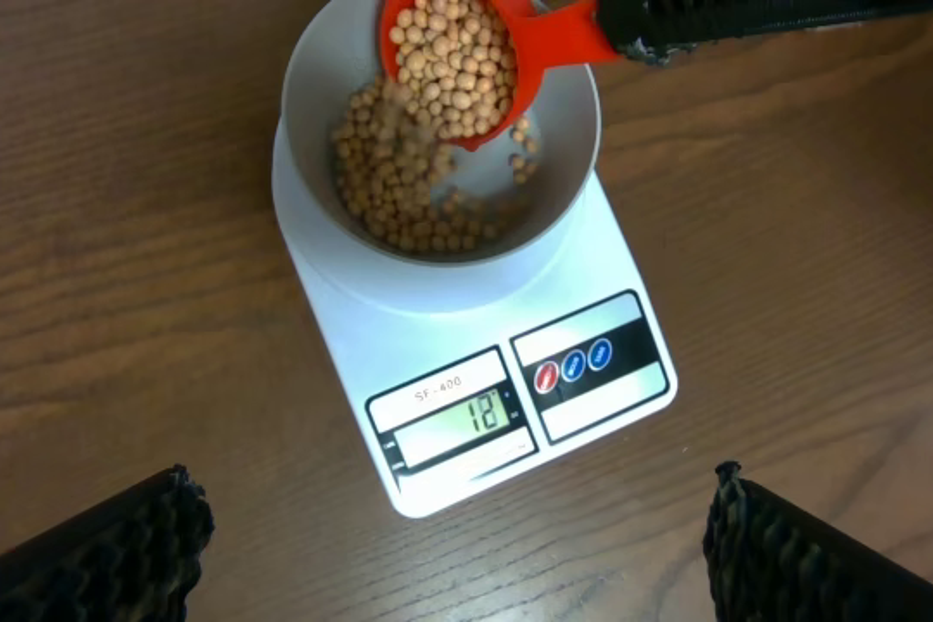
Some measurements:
I need to line up with the scoop @ (x=558, y=40). How far sideways? Report lengths in cm. Just the number. Positive means right. 3.1
Does the white scale @ (x=501, y=353) appear on the right-hand side relative to the gripper? Yes or no? yes
With 20 centimeters more along my pointing direction, would I still be short of the scoop @ (x=558, y=40)? Yes or no? no
How far forward, along the gripper's axis, is the white scale @ (x=501, y=353) from the tips of the jaws? Report lengths in cm. Just the number. 15.9
